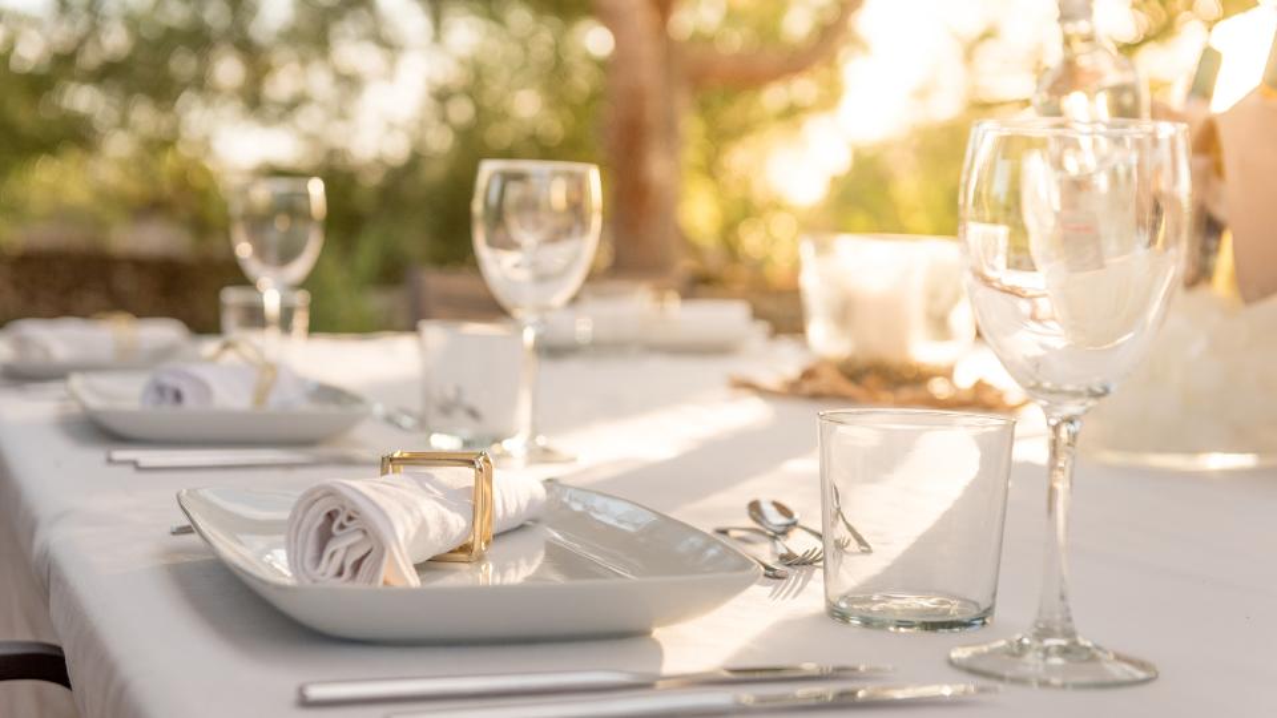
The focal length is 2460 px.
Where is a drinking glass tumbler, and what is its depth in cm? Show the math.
Location: (913, 516)
Edge pixels: (907, 630), (915, 410)
Span in the image = √((915 - 907)² + (630 - 410)²) = 220 px
True span ≈ 9.0 cm
Distance from the camera = focal length × true span / span in the image = 2460 × 9.0 / 220 = 100.6 cm
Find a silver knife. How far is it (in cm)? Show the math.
Location: (558, 684)
Edge pixels: (298, 696), (889, 668)
Span in the image = √((889 - 298)² + (696 - 668)²) = 592 px
True span ≈ 20.9 cm
Distance from the camera = focal length × true span / span in the image = 2460 × 20.9 / 592 = 86.8 cm
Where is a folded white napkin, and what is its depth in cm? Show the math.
Location: (395, 523)
Edge pixels: (289, 547), (544, 491)
Span in the image = √((544 - 289)² + (547 - 491)²) = 261 px
True span ≈ 10.5 cm
Distance from the camera = focal length × true span / span in the image = 2460 × 10.5 / 261 = 99.0 cm
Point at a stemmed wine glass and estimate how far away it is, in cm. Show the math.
Location: (1070, 318)
Edge pixels: (1050, 685), (1078, 122)
Span in the image = √((1078 - 1050)² + (685 - 122)²) = 564 px
True span ≈ 21.2 cm
Distance from the camera = focal length × true span / span in the image = 2460 × 21.2 / 564 = 92.5 cm
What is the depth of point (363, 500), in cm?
97.6
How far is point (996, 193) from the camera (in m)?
0.933
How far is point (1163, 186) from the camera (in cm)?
91.7
